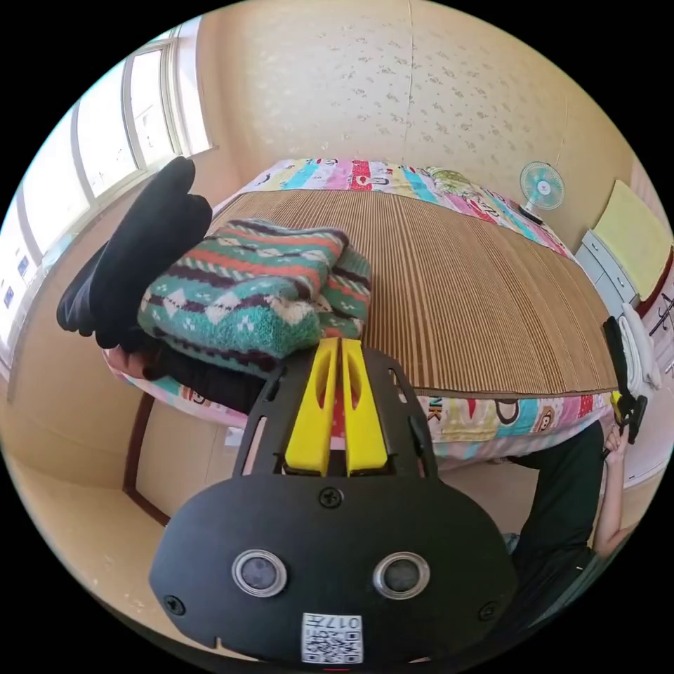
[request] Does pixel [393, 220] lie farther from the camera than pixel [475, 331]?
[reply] yes
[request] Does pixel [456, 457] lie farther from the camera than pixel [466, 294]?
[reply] no
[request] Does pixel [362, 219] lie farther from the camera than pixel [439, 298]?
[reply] yes
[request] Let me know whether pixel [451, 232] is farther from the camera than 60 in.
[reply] no
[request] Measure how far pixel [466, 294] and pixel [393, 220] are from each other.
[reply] 17.3 in
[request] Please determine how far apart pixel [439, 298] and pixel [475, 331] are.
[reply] 5.0 in
